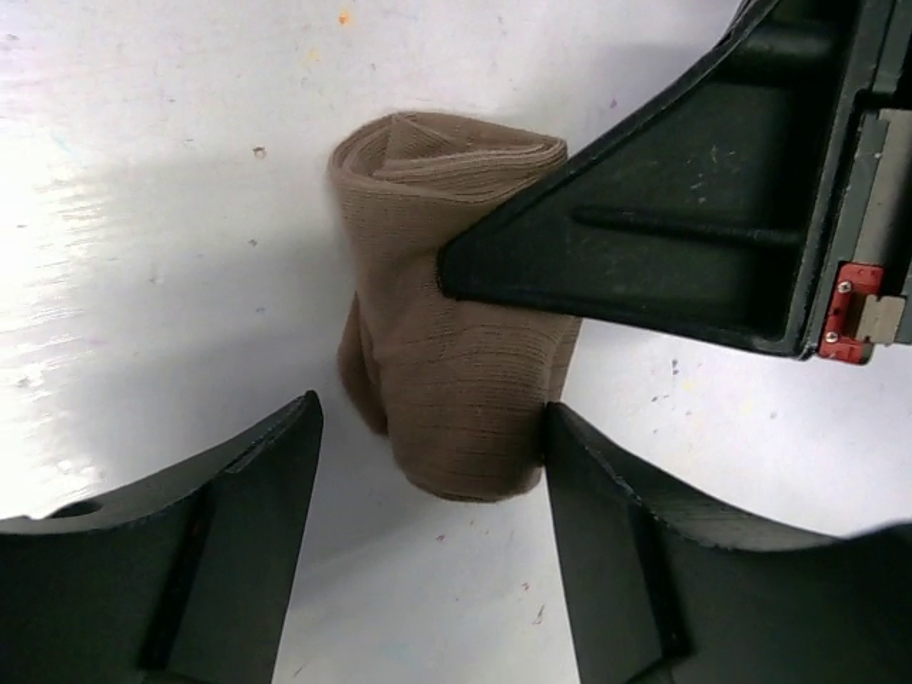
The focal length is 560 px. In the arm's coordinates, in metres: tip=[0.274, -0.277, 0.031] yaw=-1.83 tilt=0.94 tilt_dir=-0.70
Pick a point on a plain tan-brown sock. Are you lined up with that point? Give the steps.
Plain tan-brown sock: pixel (453, 378)
Where the gripper would land if it went straight down: (431, 411)
Error right in the image ≈ -0.001 m
Error up in the image ≈ 0.011 m
Image right, in the arm's axes = (cos(yaw), sin(yaw)) = (cos(-1.83), sin(-1.83)) = (-0.256, -0.967)
Image up, in the arm's axes = (-sin(yaw), cos(yaw)) = (0.967, -0.256)
Move = error right * image right + error up * image up = -0.001 * (-0.256, -0.967) + 0.011 * (0.967, -0.256) = (0.011, -0.002) m
Goal = tip + move = (0.274, -0.277) + (0.011, -0.002) = (0.285, -0.279) m
Length of the move = sqrt(0.011^2 + (-0.002)^2) = 0.011 m
Lined up (within 0.02 m)? 0.011 < 0.02, so yes
